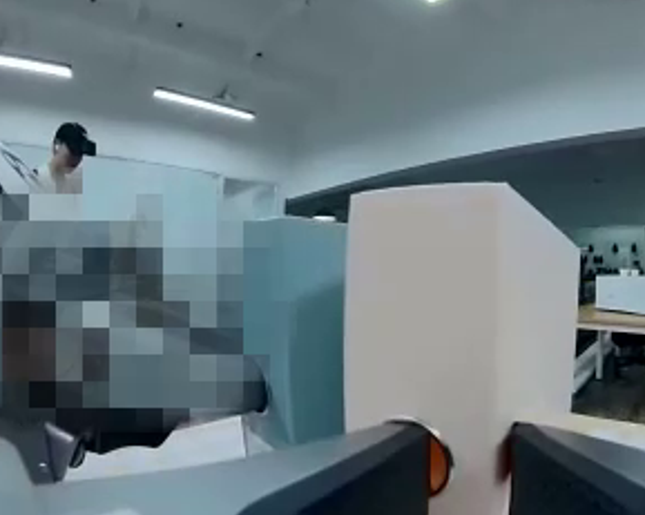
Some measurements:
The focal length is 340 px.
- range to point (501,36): 8 ft
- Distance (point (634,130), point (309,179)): 14 ft
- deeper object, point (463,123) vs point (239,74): point (239,74)
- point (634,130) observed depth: 5 ft
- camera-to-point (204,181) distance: 17 ft
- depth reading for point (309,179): 17 ft
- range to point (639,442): 1 ft
